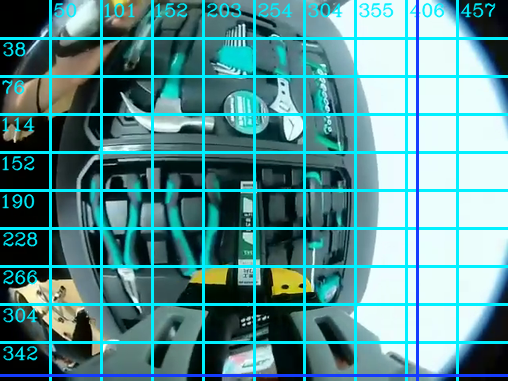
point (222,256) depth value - 164 millimetres
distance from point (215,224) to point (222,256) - 35 millimetres
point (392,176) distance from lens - 360 millimetres
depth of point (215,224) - 161 millimetres
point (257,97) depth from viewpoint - 176 millimetres
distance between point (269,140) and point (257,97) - 55 millimetres
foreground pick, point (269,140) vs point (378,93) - point (269,140)
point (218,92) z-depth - 157 millimetres
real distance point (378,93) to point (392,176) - 266 millimetres
